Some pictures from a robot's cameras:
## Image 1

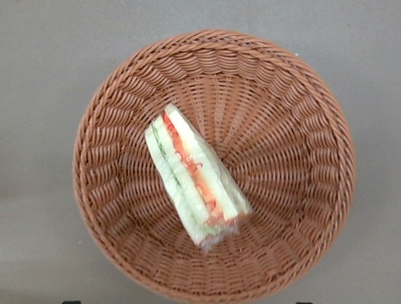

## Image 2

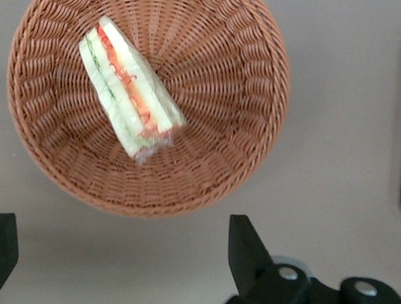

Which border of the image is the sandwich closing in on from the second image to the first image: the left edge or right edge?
Right edge.
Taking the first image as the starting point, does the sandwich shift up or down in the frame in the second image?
Up.
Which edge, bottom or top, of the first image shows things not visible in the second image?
Top.
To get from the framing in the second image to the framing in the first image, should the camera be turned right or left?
Left.
